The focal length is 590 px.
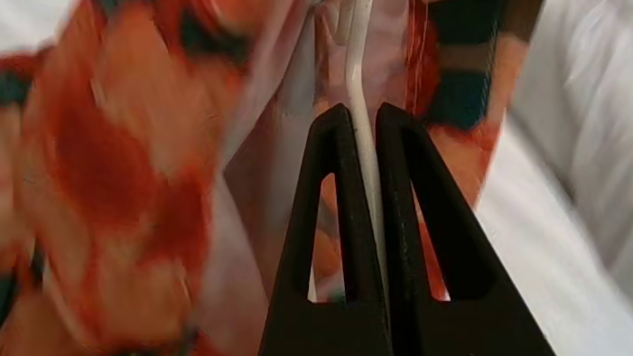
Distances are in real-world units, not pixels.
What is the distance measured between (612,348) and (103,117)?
0.589 metres

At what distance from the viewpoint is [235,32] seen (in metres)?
0.129

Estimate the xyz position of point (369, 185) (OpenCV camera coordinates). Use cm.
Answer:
(0.9, 0.1, 10.4)

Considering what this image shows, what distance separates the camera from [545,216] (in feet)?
2.112

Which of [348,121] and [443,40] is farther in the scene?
[443,40]

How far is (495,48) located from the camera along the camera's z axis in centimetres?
17.7

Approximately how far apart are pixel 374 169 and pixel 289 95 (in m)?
0.048

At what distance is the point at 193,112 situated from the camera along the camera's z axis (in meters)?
0.135

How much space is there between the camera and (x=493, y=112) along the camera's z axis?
18.0 centimetres

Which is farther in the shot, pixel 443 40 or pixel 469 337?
pixel 443 40

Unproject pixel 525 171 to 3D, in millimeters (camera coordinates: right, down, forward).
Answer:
(239, -9, 672)

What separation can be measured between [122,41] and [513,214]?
543 millimetres

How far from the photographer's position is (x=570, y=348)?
0.546m

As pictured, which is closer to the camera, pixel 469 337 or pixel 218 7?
pixel 469 337

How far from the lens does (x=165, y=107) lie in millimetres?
135

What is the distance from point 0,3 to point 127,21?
336mm

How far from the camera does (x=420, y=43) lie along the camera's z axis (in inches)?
7.14
